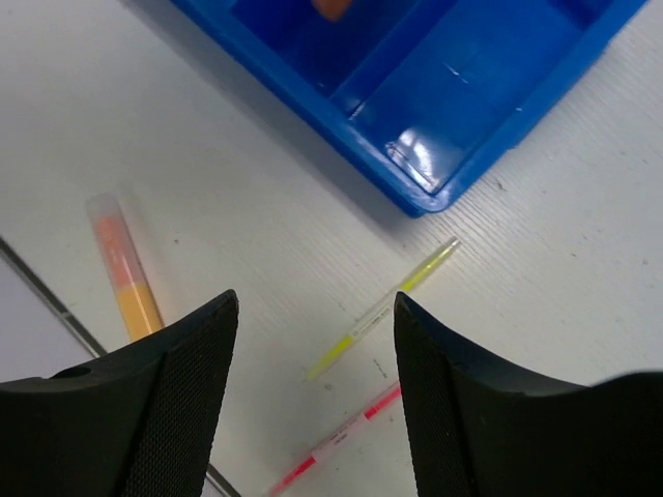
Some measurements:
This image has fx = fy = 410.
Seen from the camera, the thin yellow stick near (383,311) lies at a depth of 29.0 centimetres.
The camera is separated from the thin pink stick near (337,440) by 29.4 centimetres.
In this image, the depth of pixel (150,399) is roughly 7.8 centimetres.
